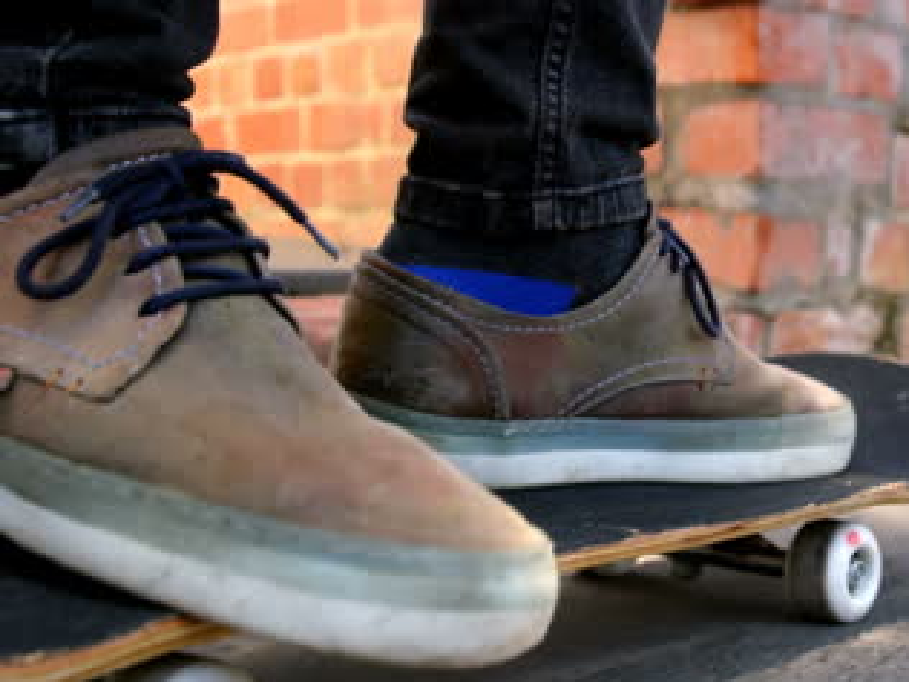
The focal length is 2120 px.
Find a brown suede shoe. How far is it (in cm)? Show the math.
Location: (588, 384)
Edge pixels: (340, 343), (852, 418)
Span in pixels = √((852 − 340)² + (418 − 343)²) = 517 px
Physical span ≈ 27.5 cm
Distance from the camera = focal length × physical span ÷ span in pixels = 2120 × 27.5 ÷ 517 = 112.8 cm
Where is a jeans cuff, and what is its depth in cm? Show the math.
Location: (522, 205)
Edge pixels: (398, 205), (648, 205)
Span in pixels = 648 − 398 = 250 px
Physical span ≈ 13.2 cm
Distance from the camera = focal length × physical span ÷ span in pixels = 2120 × 13.2 ÷ 250 = 111.9 cm
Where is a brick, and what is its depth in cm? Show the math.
Location: (827, 145)
Edge pixels: (763, 139), (887, 151)
Span in pixels = √((887 − 763)² + (151 − 139)²) = 125 px
Physical span ≈ 10.0 cm
Distance from the camera = focal length × physical span ÷ span in pixels = 2120 × 10.0 ÷ 125 = 169.6 cm
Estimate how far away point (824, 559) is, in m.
1.178
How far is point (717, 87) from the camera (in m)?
1.659
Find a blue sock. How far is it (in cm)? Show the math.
Location: (501, 289)
Edge pixels: (404, 266), (571, 303)
Span in pixels = √((571 − 404)² + (303 − 266)²) = 171 px
Physical span ≈ 9.1 cm
Distance from the camera = focal length × physical span ÷ span in pixels = 2120 × 9.1 ÷ 171 = 112.8 cm
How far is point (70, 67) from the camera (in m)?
0.936
